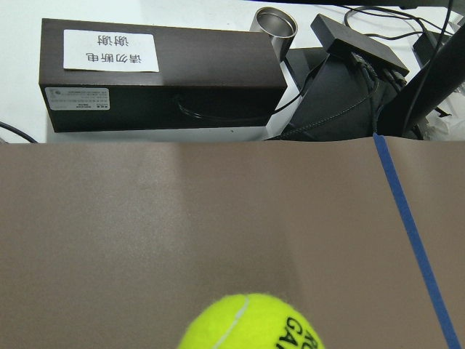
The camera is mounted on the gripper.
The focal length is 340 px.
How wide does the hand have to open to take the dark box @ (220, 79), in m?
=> approximately 0.104 metres
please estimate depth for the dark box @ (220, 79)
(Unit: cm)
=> approximately 33.0 centimetres
